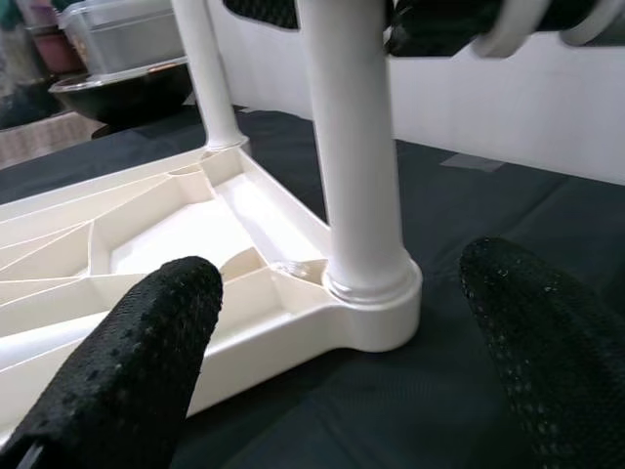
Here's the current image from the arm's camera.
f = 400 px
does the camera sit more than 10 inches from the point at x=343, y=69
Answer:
nope
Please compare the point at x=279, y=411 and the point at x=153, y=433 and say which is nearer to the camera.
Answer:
the point at x=153, y=433
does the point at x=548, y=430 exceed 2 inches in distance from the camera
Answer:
yep
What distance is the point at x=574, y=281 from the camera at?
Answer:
2.8 inches
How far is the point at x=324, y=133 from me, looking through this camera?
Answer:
7.3 inches
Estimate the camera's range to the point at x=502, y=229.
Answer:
12.8 inches
